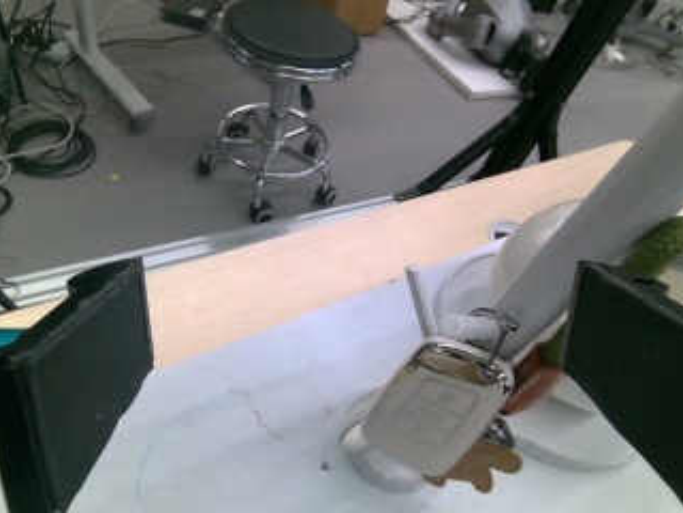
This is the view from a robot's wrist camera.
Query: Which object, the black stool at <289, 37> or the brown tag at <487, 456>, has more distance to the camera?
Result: the black stool
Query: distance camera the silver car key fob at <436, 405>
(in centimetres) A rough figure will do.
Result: 18 centimetres
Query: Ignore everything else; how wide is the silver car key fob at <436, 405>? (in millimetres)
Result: 39 millimetres
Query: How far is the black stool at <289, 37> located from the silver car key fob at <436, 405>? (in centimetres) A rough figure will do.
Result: 100 centimetres
